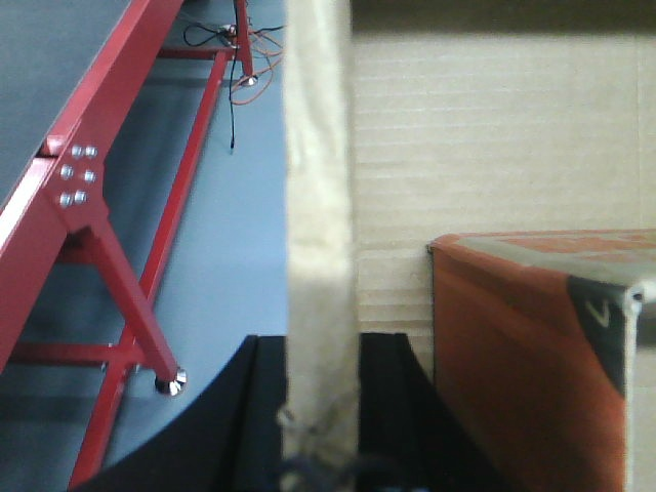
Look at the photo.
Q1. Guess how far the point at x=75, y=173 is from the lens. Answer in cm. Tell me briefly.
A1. 73.5 cm.

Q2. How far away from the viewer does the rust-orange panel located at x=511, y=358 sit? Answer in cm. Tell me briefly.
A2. 16.4 cm, roughly.

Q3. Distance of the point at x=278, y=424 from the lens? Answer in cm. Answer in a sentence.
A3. The depth is 8.4 cm.

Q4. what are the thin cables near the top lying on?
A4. the cables are lying on the blue-grey floor.

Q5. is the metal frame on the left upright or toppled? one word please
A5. upright

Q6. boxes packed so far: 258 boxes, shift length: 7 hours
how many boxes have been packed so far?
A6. 258 boxes have been packed so far.

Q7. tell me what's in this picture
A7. a close view of a pale beige surface with a blurry edge in front, an orange-red box at the lower right, and a red metal frame standing on a blue-grey floor with some loose cables on the left.

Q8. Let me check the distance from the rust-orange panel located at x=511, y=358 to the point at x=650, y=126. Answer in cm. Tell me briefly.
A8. About 14.5 cm, straight-line.

